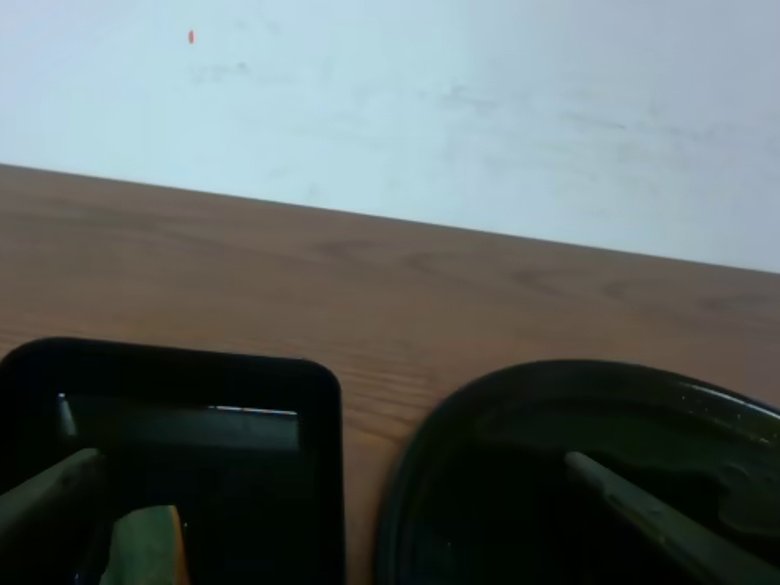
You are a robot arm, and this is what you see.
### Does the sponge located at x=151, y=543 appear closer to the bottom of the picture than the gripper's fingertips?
yes

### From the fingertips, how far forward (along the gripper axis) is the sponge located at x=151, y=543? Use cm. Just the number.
8.3

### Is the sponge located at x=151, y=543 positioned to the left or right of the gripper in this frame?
left

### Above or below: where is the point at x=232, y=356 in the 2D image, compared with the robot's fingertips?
above

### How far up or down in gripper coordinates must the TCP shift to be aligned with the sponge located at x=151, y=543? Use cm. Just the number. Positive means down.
12.2

